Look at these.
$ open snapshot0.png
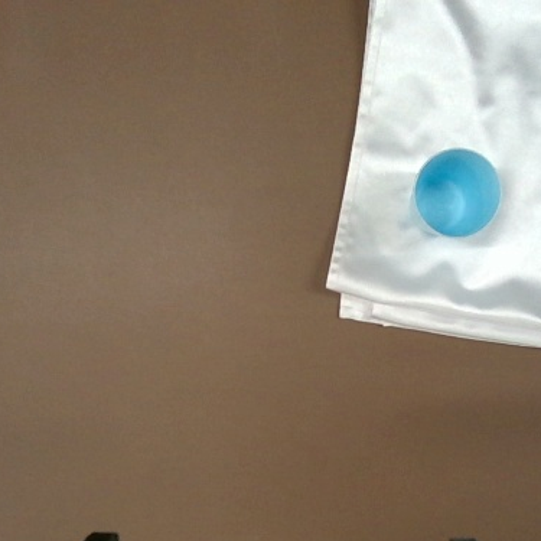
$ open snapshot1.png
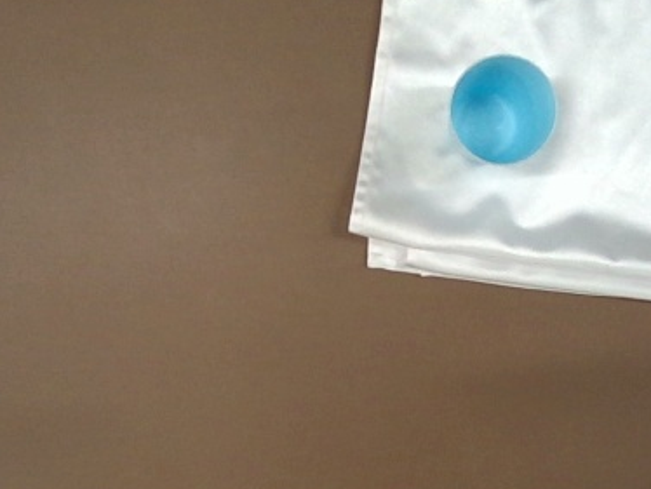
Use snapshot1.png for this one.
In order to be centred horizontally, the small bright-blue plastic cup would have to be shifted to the left.
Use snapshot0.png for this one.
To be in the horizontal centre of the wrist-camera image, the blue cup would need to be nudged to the left.
